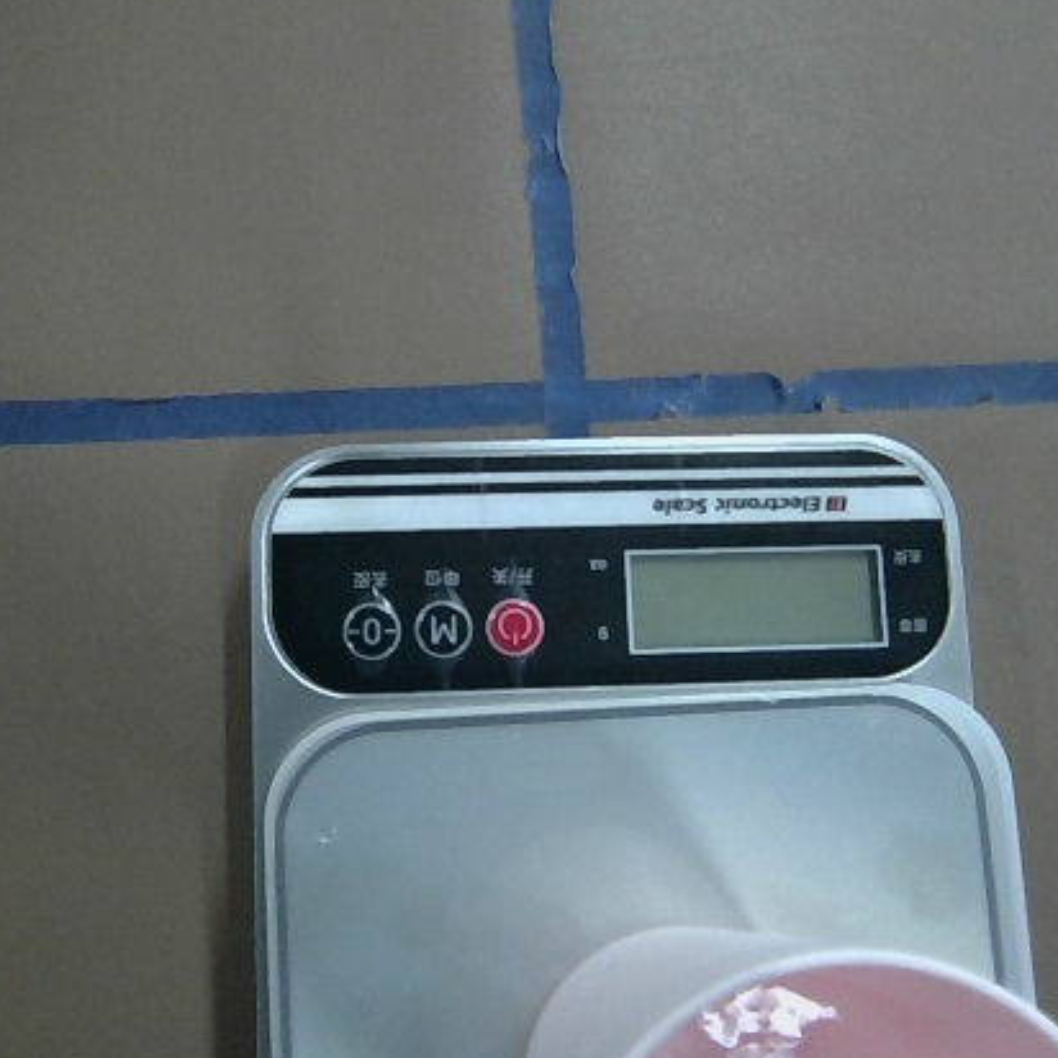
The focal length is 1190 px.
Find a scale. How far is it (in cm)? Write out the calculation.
Pixel: (591, 694)
Endpoints: (258, 814), (1010, 795)
Size in pixels = sqrt((1010 - 258)**2 + (814 - 795)**2) = 752 px
Actual size ~ 14.5 cm
Distance = focal length * actual size / size in pixels = 1190 * 14.5 / 752 = 22.9 cm
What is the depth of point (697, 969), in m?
0.201
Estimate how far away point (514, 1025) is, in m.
0.223
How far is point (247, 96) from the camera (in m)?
0.275
